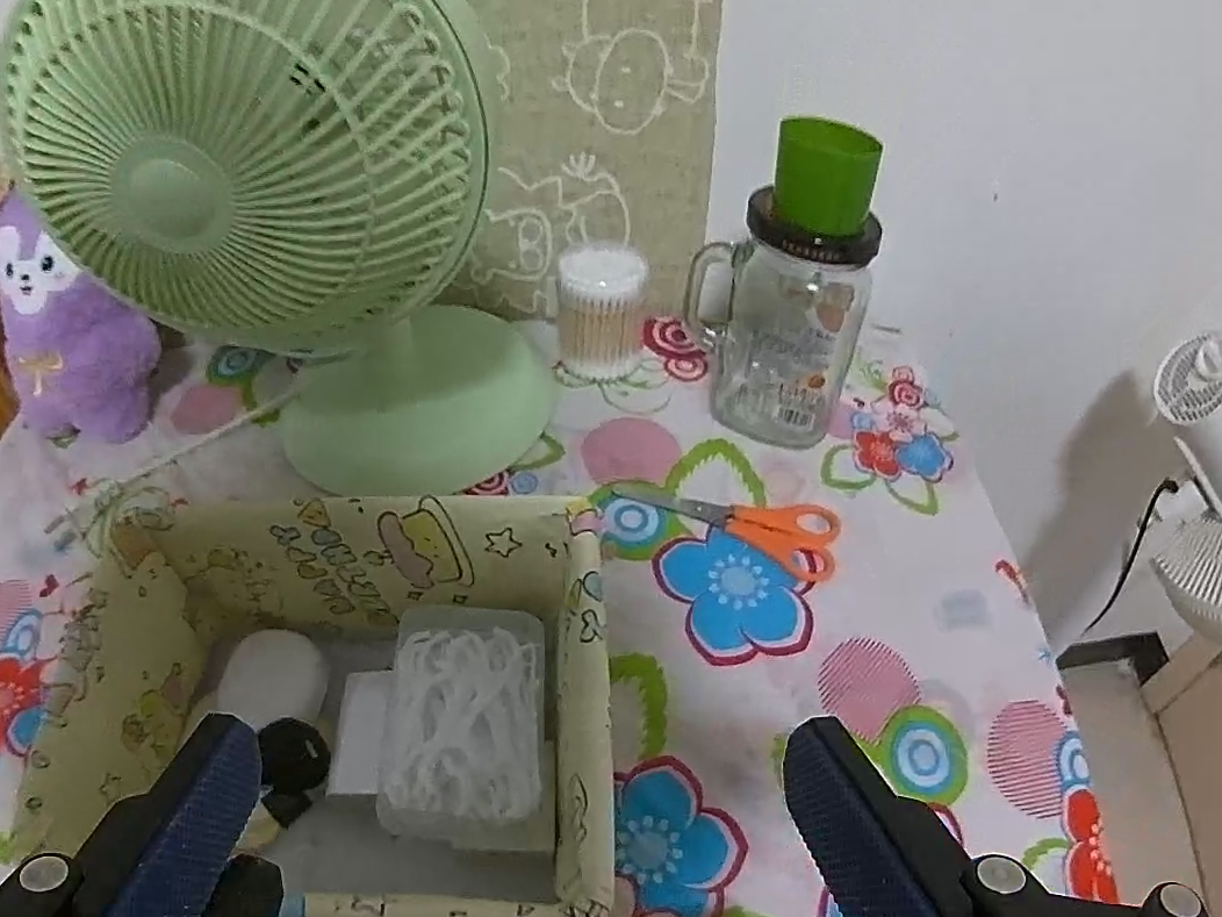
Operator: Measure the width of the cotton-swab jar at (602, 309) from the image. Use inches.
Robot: Side to side, the width of the cotton-swab jar at (602, 309) is about 2.1 in.
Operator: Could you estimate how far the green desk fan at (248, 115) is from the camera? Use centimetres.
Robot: From where the picture was taken, the green desk fan at (248, 115) is about 18.6 cm away.
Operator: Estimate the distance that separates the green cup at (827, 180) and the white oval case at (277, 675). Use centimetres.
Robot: Taking depth into account, the green cup at (827, 180) and the white oval case at (277, 675) are 33.3 cm apart.
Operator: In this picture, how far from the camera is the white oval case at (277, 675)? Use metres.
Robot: Measured from the camera, the white oval case at (277, 675) is 0.285 m away.
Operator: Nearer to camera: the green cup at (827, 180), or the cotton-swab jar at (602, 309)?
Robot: The nearer to the camera, of the green cup at (827, 180) and the cotton-swab jar at (602, 309), is the green cup.
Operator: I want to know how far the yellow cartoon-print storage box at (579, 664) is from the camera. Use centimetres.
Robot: The range from the camera to the yellow cartoon-print storage box at (579, 664) is 22.3 cm.
